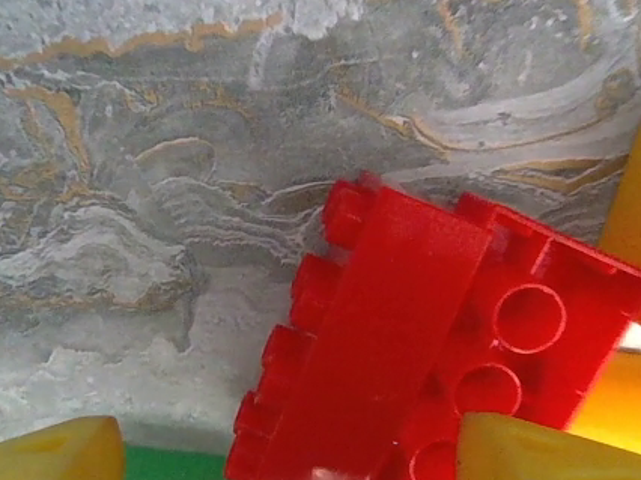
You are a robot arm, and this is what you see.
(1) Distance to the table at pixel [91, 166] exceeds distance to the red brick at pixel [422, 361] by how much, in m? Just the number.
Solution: 0.023
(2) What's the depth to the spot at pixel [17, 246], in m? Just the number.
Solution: 0.123
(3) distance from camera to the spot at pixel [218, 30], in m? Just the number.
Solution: 0.115
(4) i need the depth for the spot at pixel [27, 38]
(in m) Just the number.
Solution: 0.114
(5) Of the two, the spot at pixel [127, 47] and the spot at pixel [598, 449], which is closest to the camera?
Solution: spot at pixel [598, 449]
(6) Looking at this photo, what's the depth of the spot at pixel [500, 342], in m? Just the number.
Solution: 0.106
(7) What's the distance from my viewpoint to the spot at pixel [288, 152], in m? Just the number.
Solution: 0.121
